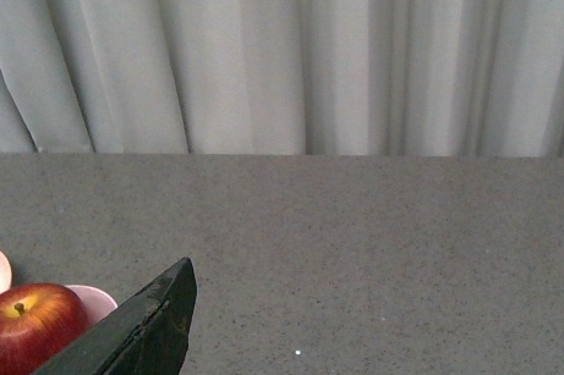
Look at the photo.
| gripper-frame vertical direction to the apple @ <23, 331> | down |
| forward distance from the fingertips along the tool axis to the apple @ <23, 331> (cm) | 16.1 |
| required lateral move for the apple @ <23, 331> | left |
